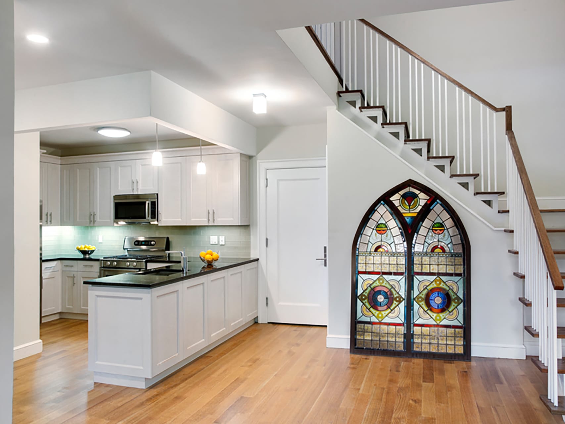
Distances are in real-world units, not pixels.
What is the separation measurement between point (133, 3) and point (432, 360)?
3.97 m

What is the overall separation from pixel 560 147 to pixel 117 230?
6.07 meters

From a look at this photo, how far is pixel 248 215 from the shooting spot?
5.77m

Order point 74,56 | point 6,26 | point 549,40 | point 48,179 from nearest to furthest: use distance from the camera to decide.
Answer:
1. point 6,26
2. point 74,56
3. point 549,40
4. point 48,179

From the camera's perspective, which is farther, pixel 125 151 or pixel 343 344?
pixel 125 151

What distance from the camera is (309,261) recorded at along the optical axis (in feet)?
18.1

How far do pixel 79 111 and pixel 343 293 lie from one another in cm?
311

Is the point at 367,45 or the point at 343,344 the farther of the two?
the point at 367,45

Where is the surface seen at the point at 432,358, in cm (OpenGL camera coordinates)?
(150, -146, -427)

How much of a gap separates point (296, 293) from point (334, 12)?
3744mm

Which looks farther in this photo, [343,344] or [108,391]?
[343,344]

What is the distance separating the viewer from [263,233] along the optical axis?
573 centimetres

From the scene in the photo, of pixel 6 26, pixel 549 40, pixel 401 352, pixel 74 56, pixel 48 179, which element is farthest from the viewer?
pixel 48 179

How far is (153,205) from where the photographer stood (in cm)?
586

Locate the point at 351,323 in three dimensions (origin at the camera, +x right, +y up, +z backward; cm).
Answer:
(73, -116, -449)

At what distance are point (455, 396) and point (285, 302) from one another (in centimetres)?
266

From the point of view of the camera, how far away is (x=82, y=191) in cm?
632

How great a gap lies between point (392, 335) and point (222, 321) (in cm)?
183

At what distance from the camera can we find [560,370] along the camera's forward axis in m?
2.82

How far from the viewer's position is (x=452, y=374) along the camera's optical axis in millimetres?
3837

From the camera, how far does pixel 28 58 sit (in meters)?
3.20

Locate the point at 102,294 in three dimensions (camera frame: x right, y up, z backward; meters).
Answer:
(-1.56, -0.72, -3.73)

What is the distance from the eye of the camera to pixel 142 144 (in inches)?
241
